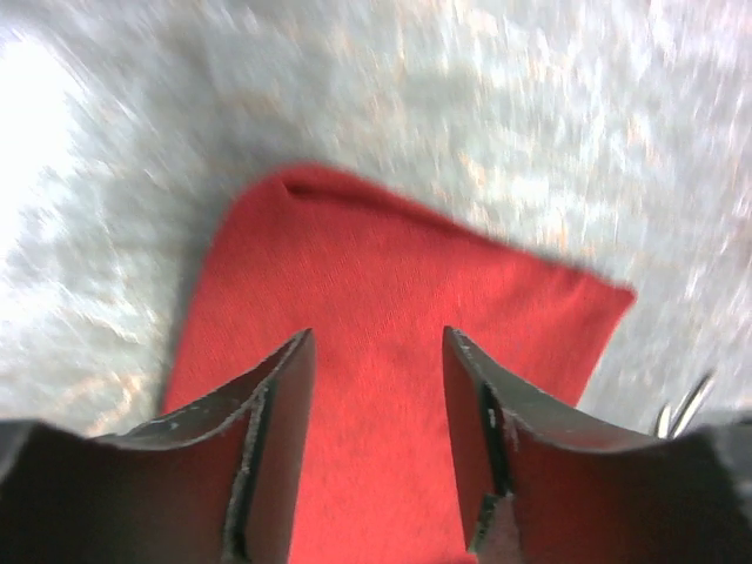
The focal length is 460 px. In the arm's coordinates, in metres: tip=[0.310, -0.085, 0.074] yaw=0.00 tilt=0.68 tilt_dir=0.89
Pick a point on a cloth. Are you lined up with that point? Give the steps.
Cloth: pixel (317, 249)
Going straight down, the gripper lands at: (312, 280)
Offset right in the picture ≈ 0.003 m
Offset up in the picture ≈ 0.014 m
Picture right, in the arm's axes = (cos(yaw), sin(yaw)) = (cos(0.00), sin(0.00)) = (1.000, 0.000)
Picture up, in the arm's axes = (-sin(yaw), cos(yaw)) = (0.000, 1.000)
Move = offset right × picture right + offset up × picture up = 0.003 × (1.000, 0.000) + 0.014 × (0.000, 1.000) = (0.003, 0.014) m
Target = tip + move = (0.310, -0.085) + (0.003, 0.014) = (0.313, -0.071) m
Length of the move = √(0.003² + 0.014²) = 0.014 m
Lined up (within 0.02 m)? 0.014 < 0.02, so yes
